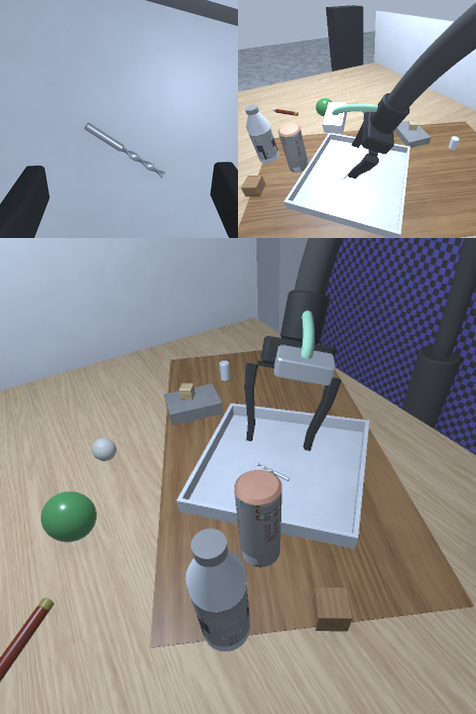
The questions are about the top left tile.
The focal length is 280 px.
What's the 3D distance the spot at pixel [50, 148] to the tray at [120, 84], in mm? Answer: 63
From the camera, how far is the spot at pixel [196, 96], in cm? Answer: 19.9
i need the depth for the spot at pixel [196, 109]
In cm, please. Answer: 19.9
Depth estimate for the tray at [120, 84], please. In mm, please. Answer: 191
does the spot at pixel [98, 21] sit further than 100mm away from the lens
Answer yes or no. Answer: Yes
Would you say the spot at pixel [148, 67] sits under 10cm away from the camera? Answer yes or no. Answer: No
